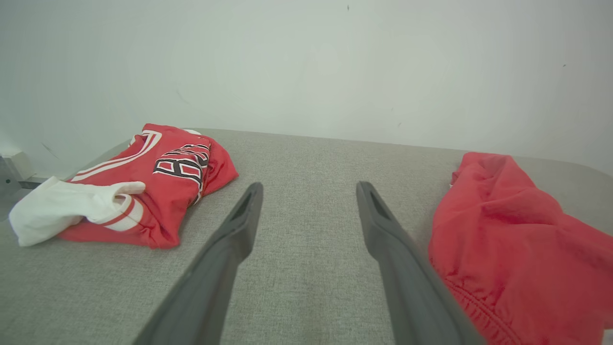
point x=563, y=133 depth: 65 cm
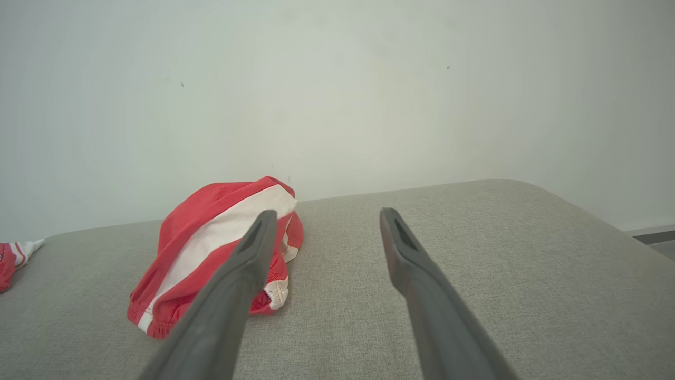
point x=307, y=72 depth: 56 cm
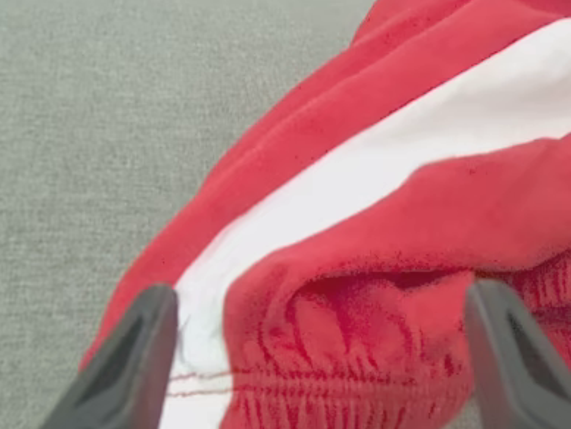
point x=397, y=350 depth: 14 cm
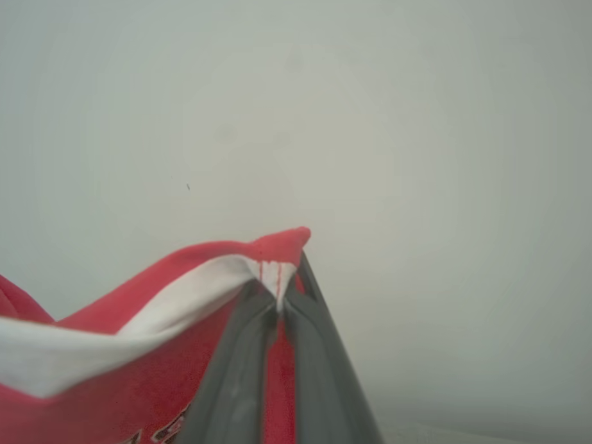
point x=371, y=363 depth: 47 cm
